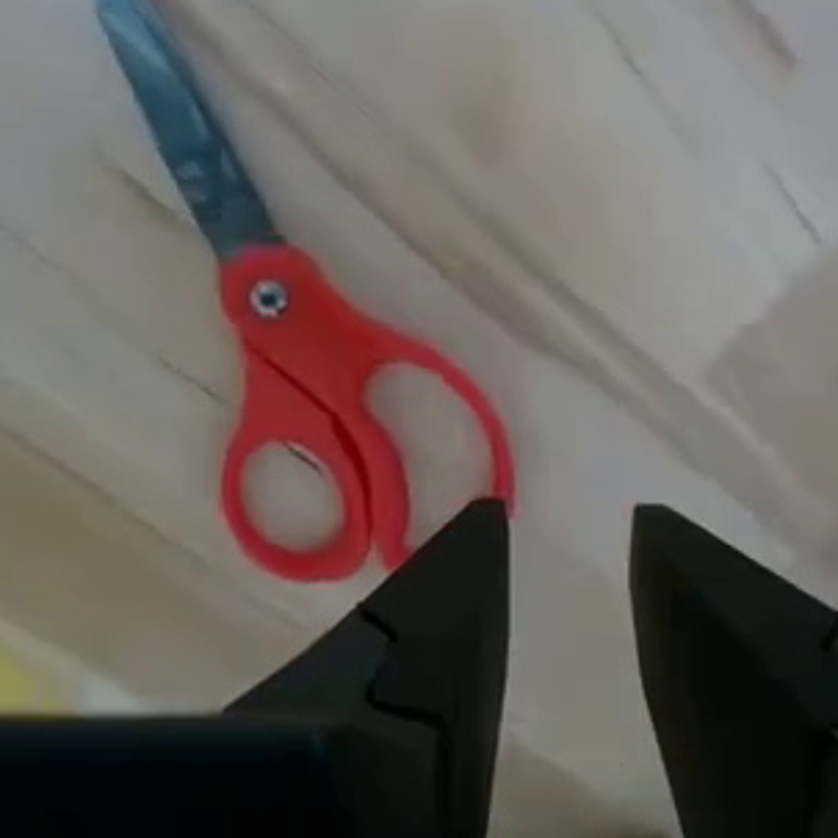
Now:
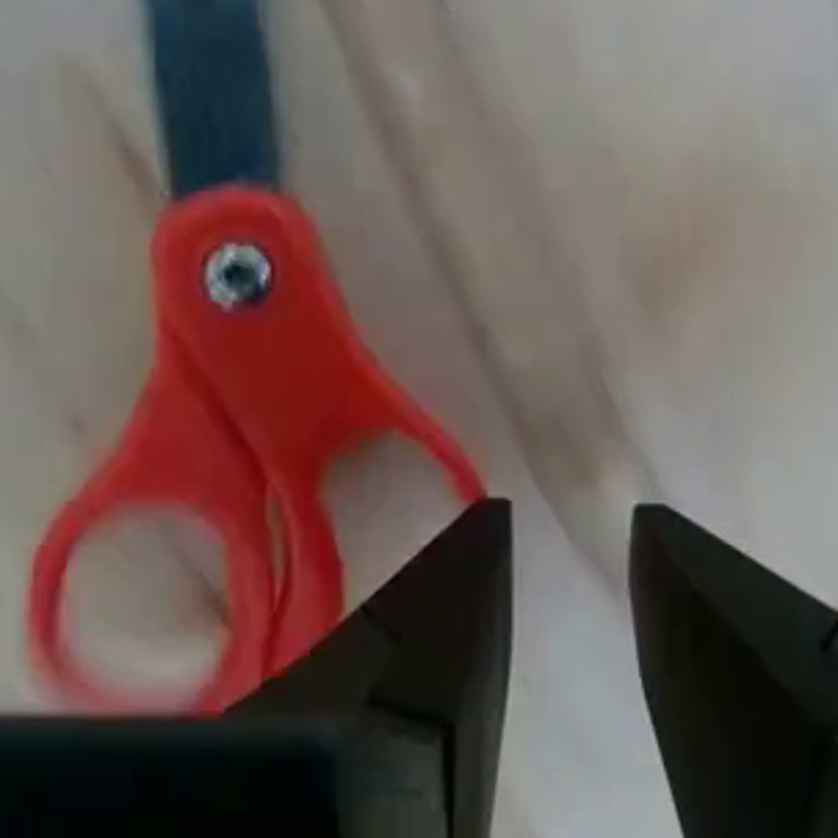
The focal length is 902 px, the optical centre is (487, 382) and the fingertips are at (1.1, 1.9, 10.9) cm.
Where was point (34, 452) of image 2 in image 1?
[179, 407]
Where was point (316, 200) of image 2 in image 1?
[298, 234]
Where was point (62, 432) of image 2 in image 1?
[187, 387]
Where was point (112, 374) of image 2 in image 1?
[206, 346]
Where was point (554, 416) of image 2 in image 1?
[474, 262]
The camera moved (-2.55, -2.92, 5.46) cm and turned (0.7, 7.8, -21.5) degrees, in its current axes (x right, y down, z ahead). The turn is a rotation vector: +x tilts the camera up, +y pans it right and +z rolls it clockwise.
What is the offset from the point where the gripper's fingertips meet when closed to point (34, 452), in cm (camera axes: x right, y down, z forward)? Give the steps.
Match in image 1: (179, 407)
Lens distortion: small
Without the rotation = (179, 407) rotated by (-0.7, -7.8, 21.5) degrees = (49, 275)
Shift in y = 275 - 452 = -177 px
Pixels from centre = 275 - 382 = -107 px
Depth = (focal length * move down - pixels from centre * move ahead) / shift = (902 * (-2.92) - (-107) * 5.46) / (-177) = (-2633.84 - (-584.22)) / (-177) = -2049.62 / (-177) = 11.6 cm
Right of the camera = (x - centre x) * depth / focal length = (34 - 487) * 11.6 / 902 = -5.8 cm
Down from the camera = (y - centre y) * depth / focal length = (452 - 382) * 11.6 / 902 = 0.9 cm
From the fingertips = (right, down, depth) - fingertips = (-5.8, 0.9, 11.6) - (1.1, 1.9, 10.9) = (-6.9, -1.0, 0.7) cm
Would the fingertips close on that exact spot? no
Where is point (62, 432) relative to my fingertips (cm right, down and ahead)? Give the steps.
Match in image 1: (187, 387)
Lens distortion: small
Without the rotation = (187, 387) rotated by (-0.7, -7.8, 21.5) degrees = (65, 258)
Shift in y = 258 - 432 = -174 px
Pixels from centre = 258 - 382 = -124 px
Depth = (focal length * move down - pixels from centre * move ahead) / shift = (902 * (-2.92) - (-124) * 5.46) / (-174) = (-2633.84 - (-677.04)) / (-174) = -1956.8 / (-174) = 11.2 cm
Right of the camera = (x - centre x) * depth / focal length = (62 - 487) * 11.2 / 902 = -5.3 cm
Down from the camera = (y - centre y) * depth / focal length = (432 - 382) * 11.2 / 902 = 0.6 cm
From the fingertips = (right, down, depth) - fingertips = (-5.3, 0.6, 11.2) - (1.1, 1.9, 10.9) = (-6.4, -1.3, 0.3) cm
Would the fingertips close on that exact spot? no
